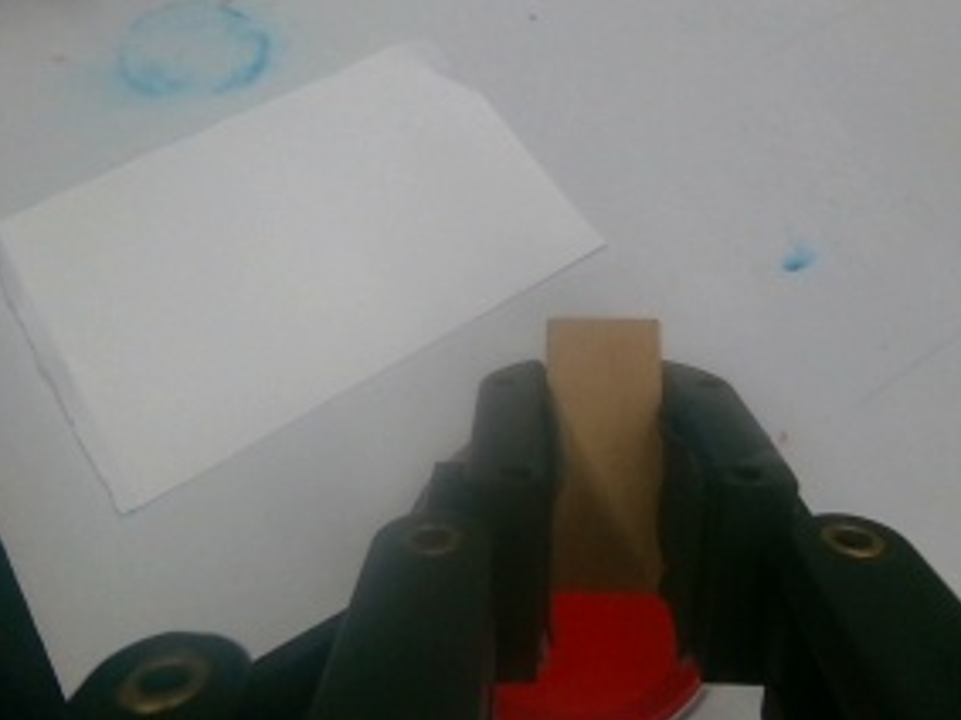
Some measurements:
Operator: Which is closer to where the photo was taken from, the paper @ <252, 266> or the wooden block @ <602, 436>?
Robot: The wooden block
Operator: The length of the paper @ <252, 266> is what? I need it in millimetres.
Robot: 150 mm
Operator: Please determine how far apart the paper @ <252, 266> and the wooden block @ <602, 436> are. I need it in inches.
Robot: 6.0 in
